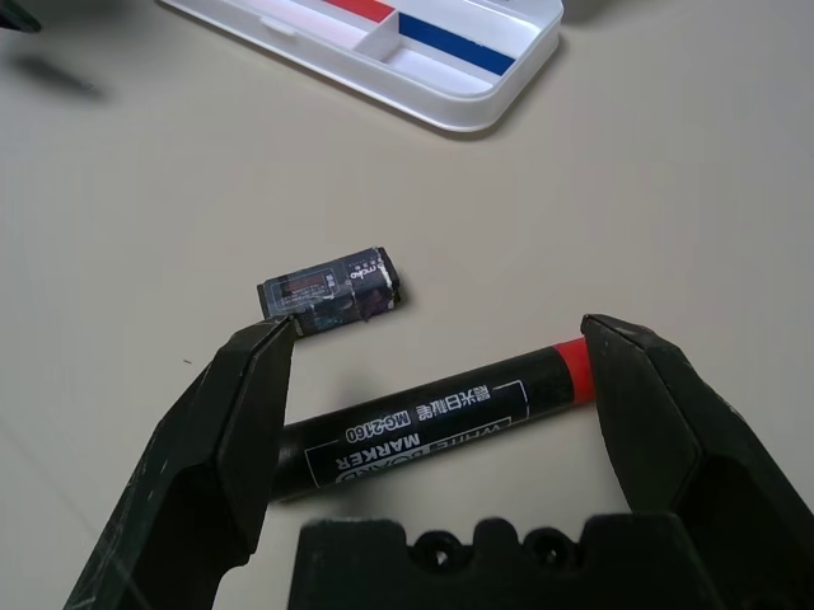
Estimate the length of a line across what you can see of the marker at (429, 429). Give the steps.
True span ≈ 1.8 cm
Edges: (417, 387), (437, 452)
Span in the image = √((437 − 417)² + (452 − 387)²) = 68 px
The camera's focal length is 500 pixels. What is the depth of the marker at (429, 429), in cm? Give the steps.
Distance from the camera = focal length × true span / span in the image = 500 × 1.8 / 68 = 13.2 cm
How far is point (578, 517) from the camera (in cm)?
13.4
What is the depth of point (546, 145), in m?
0.20
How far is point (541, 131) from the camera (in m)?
0.20
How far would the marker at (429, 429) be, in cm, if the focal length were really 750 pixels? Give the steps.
Distance from the camera = focal length × true span / span in the image = 750 × 1.8 / 68 = 19.9 cm
